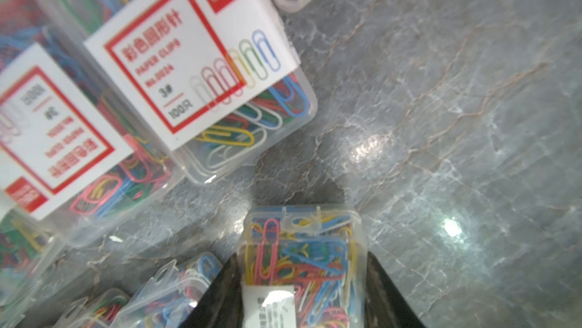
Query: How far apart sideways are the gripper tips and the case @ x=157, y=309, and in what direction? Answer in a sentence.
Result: Measured sideways from the fingers, the position of the case @ x=157, y=309 is 0.067 meters left.
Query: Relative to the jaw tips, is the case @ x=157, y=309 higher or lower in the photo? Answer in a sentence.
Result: In the photo, the case @ x=157, y=309 appears lower than the jaw tips.
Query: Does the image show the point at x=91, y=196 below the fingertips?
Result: No.
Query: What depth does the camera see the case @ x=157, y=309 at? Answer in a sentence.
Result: By my estimate, the case @ x=157, y=309 is 0.099 meters from the camera.
